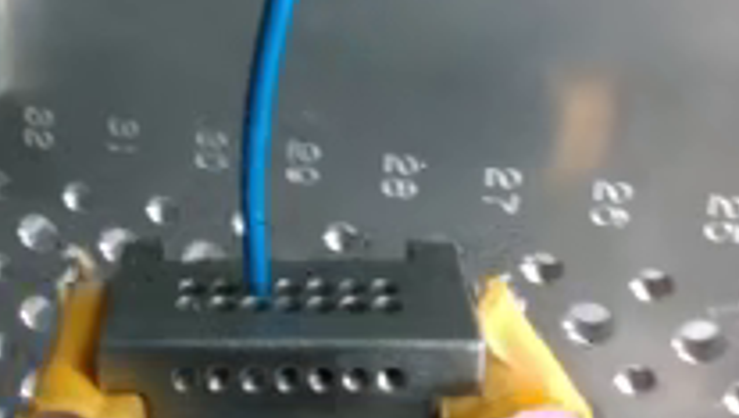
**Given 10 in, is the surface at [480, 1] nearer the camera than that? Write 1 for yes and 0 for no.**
1

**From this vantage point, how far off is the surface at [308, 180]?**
approx. 9 in

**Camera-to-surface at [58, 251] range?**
approx. 9 in

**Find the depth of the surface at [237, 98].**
approx. 8 in

